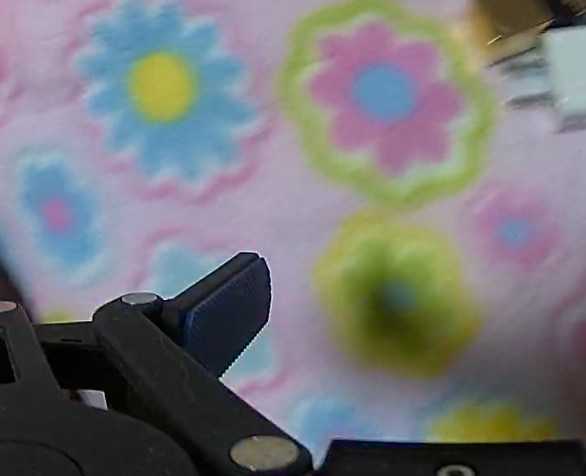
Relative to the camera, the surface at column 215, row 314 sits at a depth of 12 cm.
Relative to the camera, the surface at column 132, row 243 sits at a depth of 23 cm.
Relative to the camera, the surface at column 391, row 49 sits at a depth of 22 cm.
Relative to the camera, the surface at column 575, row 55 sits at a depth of 19 cm.
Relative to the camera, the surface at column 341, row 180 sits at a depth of 21 cm.
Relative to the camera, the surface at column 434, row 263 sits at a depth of 21 cm.
